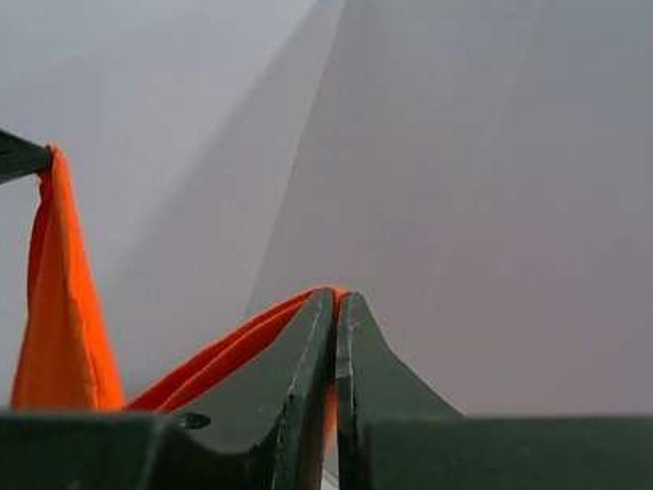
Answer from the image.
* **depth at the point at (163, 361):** 126 centimetres.
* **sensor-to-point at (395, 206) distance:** 114 centimetres.
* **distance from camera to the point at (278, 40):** 114 centimetres.
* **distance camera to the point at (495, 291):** 101 centimetres.
